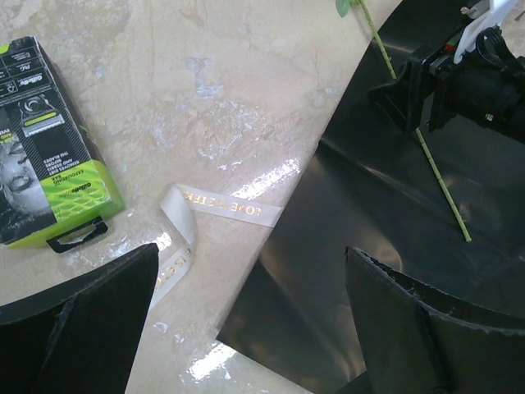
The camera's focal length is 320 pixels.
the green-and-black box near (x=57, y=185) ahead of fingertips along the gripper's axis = 124 millimetres
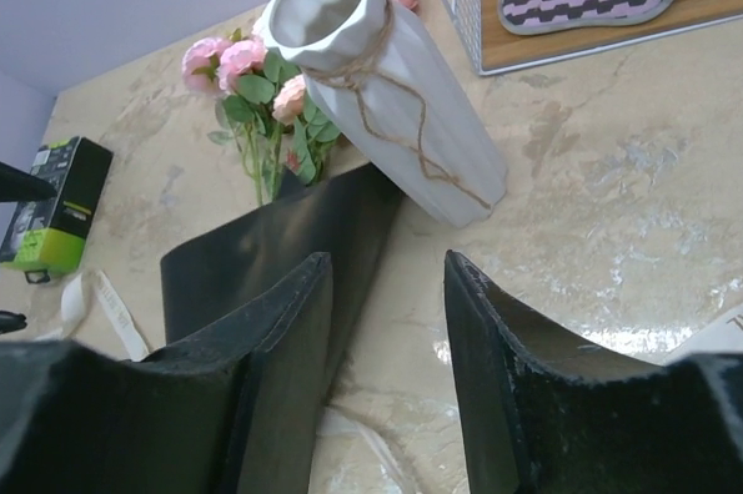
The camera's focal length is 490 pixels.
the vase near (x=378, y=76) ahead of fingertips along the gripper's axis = 133 millimetres
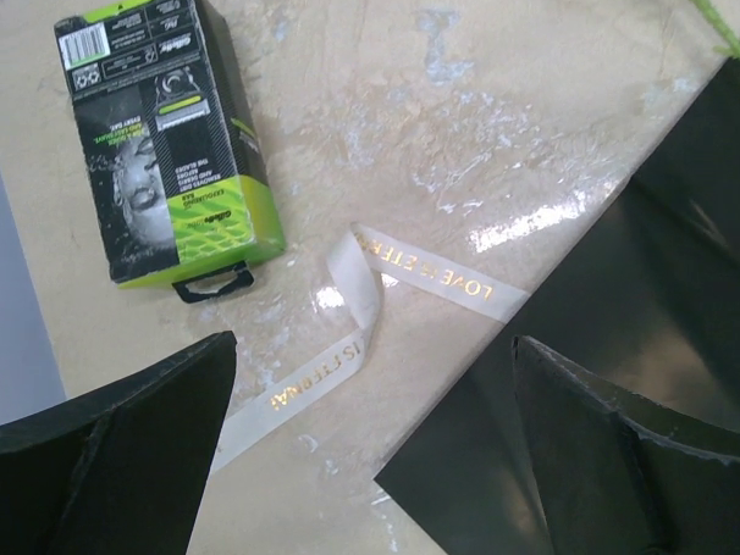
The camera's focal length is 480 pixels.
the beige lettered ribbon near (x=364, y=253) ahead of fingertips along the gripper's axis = 145 millimetres
